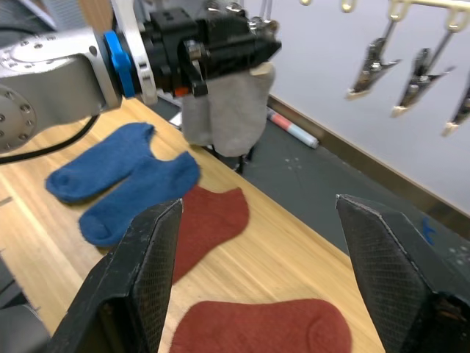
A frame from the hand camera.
[request] what depth is the blue sock at (110, 161) at
Use m.
[reply] 0.457 meters.
[request] What is the length of the blue sock at (110, 161) at its widest or tallest, whichever is longer? Use m.
[reply] 0.179 meters.
[request] Where along the depth axis is the light grey sock at (237, 95), counting from the camera? Use m.
[reply] 0.382 meters.
[request] Estimate the camera's range to the rust-red sock at (214, 217). Use m.
[reply] 0.428 meters.
